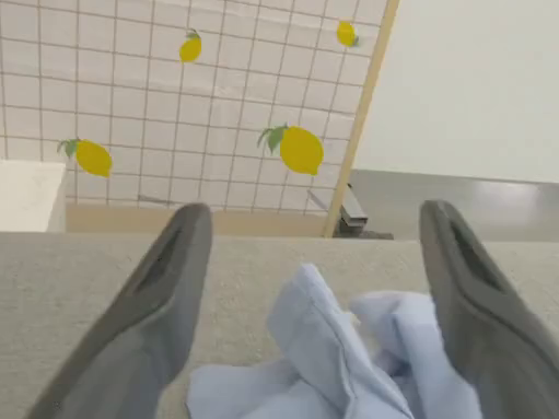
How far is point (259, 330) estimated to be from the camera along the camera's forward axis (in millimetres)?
319

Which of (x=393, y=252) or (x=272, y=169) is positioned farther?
(x=272, y=169)

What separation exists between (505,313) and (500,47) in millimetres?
1158

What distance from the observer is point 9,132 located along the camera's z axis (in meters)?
0.799

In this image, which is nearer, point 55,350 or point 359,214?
point 55,350

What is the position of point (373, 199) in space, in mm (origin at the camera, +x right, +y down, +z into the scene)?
(222, -25, 1253)

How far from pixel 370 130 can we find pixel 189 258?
1.078m

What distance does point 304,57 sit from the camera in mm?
824

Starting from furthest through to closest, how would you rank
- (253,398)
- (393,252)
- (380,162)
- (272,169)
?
(380,162) → (272,169) → (393,252) → (253,398)

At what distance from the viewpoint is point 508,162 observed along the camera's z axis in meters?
1.271

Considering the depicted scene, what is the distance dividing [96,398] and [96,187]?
0.858 metres

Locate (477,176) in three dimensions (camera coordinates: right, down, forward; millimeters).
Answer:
(480, -81, 1276)

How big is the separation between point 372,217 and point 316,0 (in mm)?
543

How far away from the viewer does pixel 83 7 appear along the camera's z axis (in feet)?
2.365

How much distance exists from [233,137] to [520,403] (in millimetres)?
831

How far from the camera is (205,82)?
815mm

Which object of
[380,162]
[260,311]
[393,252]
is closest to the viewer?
[260,311]

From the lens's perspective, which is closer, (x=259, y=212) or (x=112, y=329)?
(x=112, y=329)

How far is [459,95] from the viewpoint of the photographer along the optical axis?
1135mm

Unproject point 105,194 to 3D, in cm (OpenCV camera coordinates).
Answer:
(-28.7, -2.7, 89.1)

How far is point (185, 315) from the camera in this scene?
9.0 cm

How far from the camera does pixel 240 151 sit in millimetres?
895

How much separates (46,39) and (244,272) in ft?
1.798
